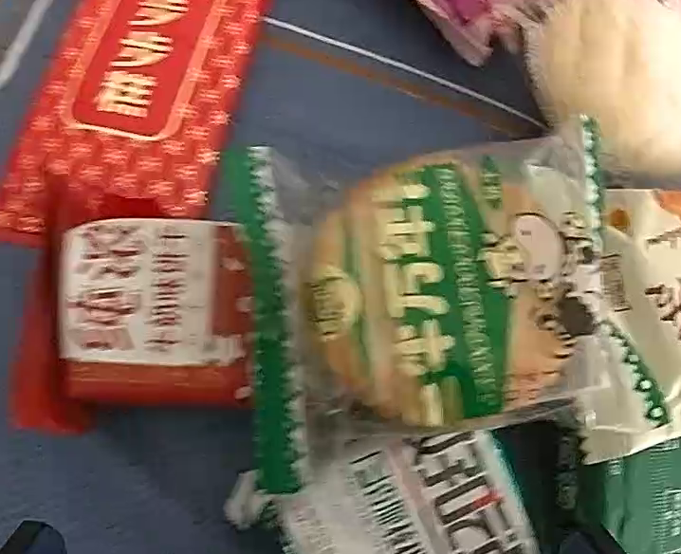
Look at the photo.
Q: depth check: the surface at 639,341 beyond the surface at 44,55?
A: No
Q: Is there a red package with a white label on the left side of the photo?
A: Yes, there is a red package with a white label on the left.
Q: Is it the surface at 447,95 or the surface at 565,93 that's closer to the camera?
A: The surface at 565,93 is closest.
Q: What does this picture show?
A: A slightly blurry close-up of several packaged items, including a round snack in a clear and green wrapper and some red packages, lying on a blue surface.
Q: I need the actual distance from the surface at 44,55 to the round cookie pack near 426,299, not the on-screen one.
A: About 5.6 inches apart.
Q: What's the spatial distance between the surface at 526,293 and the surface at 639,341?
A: About 1.5 inches, straight-line.
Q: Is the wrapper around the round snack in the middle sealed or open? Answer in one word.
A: Sealed
